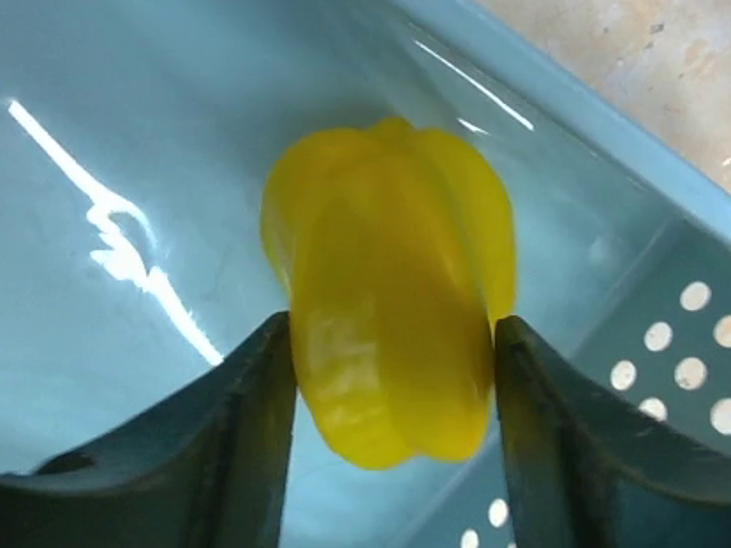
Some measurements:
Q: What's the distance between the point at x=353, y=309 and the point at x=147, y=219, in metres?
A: 0.071
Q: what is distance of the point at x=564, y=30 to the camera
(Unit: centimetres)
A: 16.3
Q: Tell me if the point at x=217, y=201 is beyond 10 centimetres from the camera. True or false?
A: True
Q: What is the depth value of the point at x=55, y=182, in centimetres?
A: 16.6
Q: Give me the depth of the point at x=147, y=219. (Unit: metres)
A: 0.173
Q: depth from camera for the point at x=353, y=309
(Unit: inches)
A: 5.1
